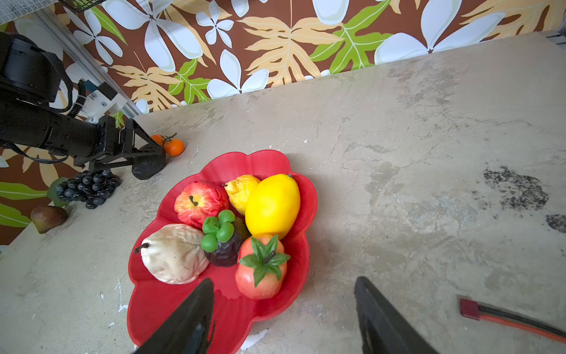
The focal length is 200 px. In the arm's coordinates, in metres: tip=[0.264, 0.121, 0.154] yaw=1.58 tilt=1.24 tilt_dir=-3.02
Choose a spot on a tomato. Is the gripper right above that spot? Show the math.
Tomato: at (260, 269)
Where the gripper would land: (326, 333)
Error right in the picture: about -0.046 m
Error up in the picture: about 0.040 m
Picture right, in the arm's axes = (cos(yaw), sin(yaw)) = (cos(1.58), sin(1.58)) = (-0.009, 1.000)
Picture up, in the arm's axes = (-sin(yaw), cos(yaw)) = (-1.000, -0.009)
Move = error right * picture right + error up * picture up = -0.046 * (-0.009, 1.000) + 0.040 * (-1.000, -0.009) = (-0.040, -0.046) m
New position = tip + move = (0.264, 0.121) + (-0.040, -0.046) = (0.224, 0.075) m
Length of the move = sqrt((-0.040)^2 + (-0.046)^2) = 0.061 m
Lined up (within 0.02 m)? 0.061 >= 0.02, so no
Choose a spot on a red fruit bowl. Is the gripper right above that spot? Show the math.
Red fruit bowl: at (154, 301)
Where the gripper would land: (326, 333)
Error right in the picture: about -0.190 m
Error up in the picture: about 0.032 m
Picture right, in the arm's axes = (cos(yaw), sin(yaw)) = (cos(1.58), sin(1.58)) = (-0.009, 1.000)
Picture up, in the arm's axes = (-sin(yaw), cos(yaw)) = (-1.000, -0.009)
Move = error right * picture right + error up * picture up = -0.190 * (-0.009, 1.000) + 0.032 * (-1.000, -0.009) = (-0.030, -0.190) m
New position = tip + move = (0.264, 0.121) + (-0.030, -0.190) = (0.234, -0.069) m
Length of the move = sqrt((-0.030)^2 + (-0.190)^2) = 0.192 m
Lined up (within 0.02 m)? 0.192 >= 0.02, so no
